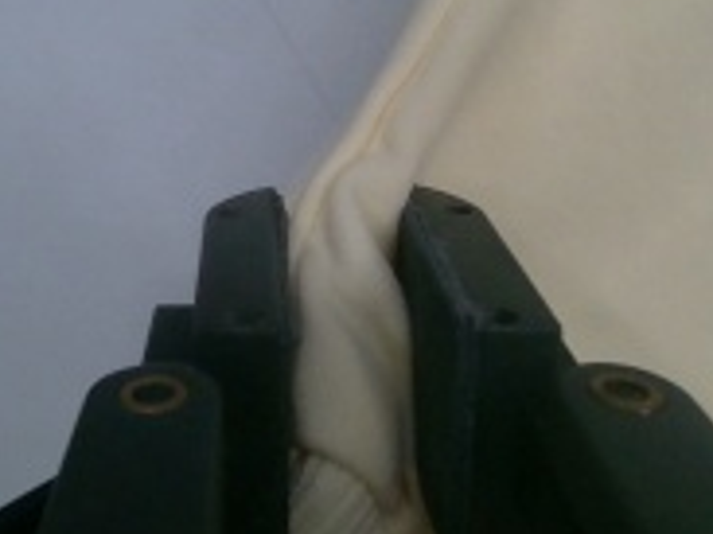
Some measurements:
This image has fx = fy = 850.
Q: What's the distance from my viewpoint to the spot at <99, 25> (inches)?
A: approximately 6.9 inches
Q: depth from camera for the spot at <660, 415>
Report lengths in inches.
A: approximately 2.8 inches
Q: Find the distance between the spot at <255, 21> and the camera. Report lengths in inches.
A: approximately 6.8 inches
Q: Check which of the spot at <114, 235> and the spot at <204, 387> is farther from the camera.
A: the spot at <114, 235>
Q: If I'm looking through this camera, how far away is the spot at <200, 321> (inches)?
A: approximately 3.1 inches
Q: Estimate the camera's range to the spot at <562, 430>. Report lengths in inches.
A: approximately 2.8 inches
